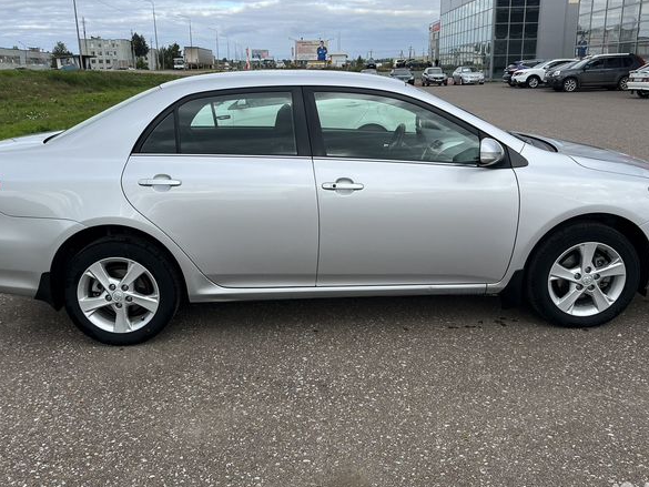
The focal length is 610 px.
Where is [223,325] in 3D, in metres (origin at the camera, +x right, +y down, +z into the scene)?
(-0.68, 0.55, 4.12)

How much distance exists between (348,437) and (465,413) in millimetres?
614

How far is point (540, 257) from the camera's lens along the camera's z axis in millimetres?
3813

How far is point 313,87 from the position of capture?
12.5ft

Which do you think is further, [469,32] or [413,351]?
[469,32]

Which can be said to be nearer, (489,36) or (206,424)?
(206,424)

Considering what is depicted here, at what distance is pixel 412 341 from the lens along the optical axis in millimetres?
3842

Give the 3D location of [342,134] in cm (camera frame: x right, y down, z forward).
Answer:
(11, -67, 378)

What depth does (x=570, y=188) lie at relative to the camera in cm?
374

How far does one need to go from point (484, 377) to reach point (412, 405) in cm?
51

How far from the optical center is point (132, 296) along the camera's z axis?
3706 mm

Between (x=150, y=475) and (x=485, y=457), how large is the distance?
1466 millimetres

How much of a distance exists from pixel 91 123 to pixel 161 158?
57 cm

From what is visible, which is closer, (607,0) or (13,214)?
(13,214)

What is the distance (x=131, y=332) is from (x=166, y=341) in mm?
231

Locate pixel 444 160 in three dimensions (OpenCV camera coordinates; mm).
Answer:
(738, -513, 3766)

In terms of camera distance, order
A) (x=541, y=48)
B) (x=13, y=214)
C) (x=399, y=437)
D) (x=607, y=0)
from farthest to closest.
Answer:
(x=541, y=48), (x=607, y=0), (x=13, y=214), (x=399, y=437)

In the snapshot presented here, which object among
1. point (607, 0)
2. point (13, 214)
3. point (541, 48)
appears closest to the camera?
point (13, 214)

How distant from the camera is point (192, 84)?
383 centimetres

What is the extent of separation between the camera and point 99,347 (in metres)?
3.83

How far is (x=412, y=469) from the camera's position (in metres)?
2.68

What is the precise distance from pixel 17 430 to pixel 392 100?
9.08 feet

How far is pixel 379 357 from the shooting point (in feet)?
12.0
